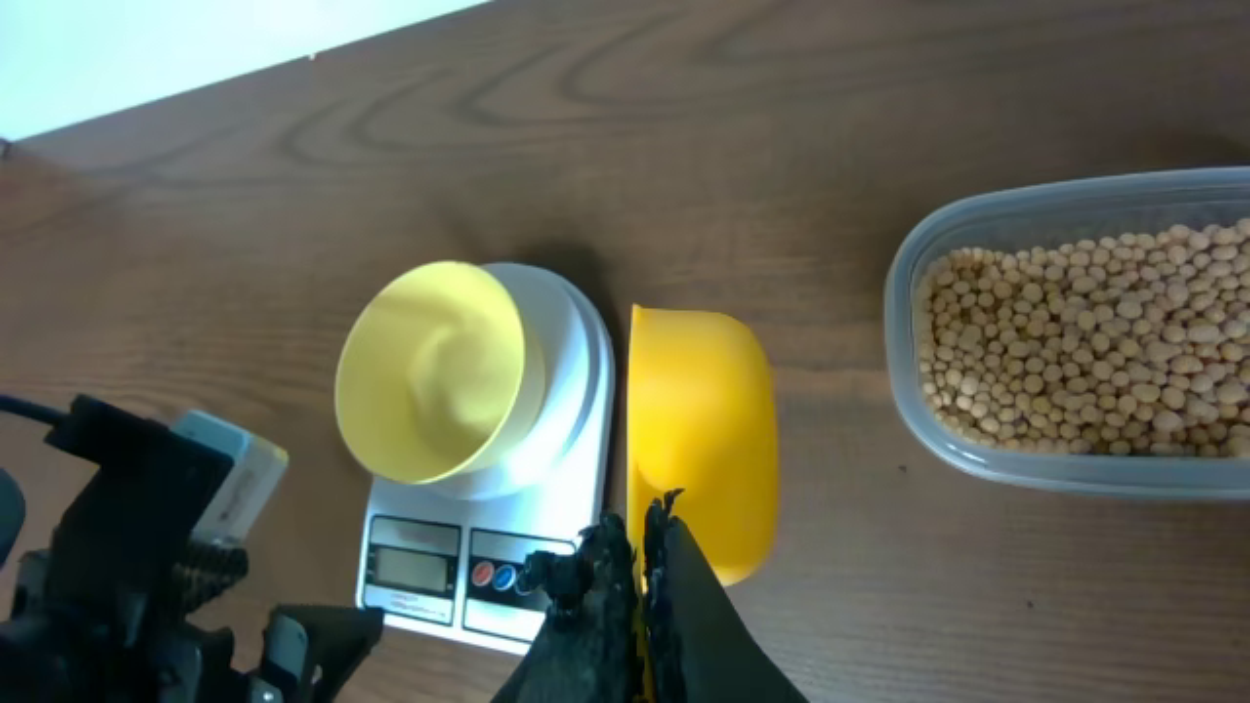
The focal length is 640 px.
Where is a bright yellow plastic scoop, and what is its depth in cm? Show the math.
Position in the image: (700, 416)
Opposite edges: (627, 446), (776, 446)
Size in pixels = 776 − 627 = 149 px
Real size ≈ 2.8 cm
Depth = focal length × real size / size in pixels = 640 × 2.8 / 149 = 12.0 cm
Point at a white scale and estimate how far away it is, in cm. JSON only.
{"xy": [454, 530], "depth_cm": 36.5}
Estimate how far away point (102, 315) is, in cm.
60.1
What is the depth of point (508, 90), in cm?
48.6
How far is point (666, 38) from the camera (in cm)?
44.3
